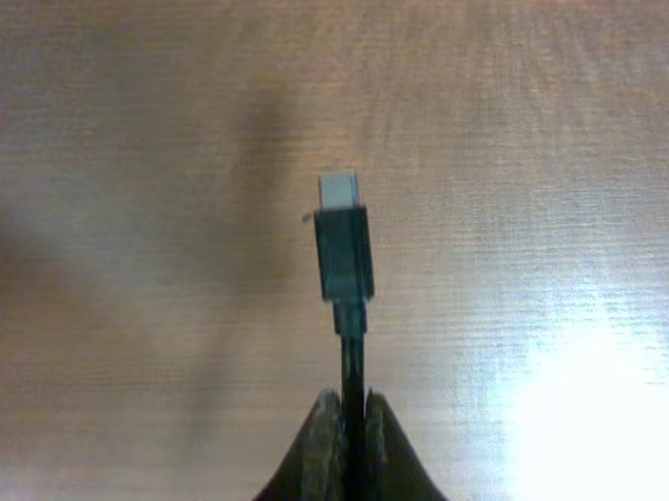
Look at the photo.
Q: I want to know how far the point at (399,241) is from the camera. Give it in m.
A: 0.12 meters
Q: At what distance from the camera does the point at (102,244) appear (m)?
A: 0.13 meters
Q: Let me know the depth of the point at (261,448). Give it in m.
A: 0.14 meters
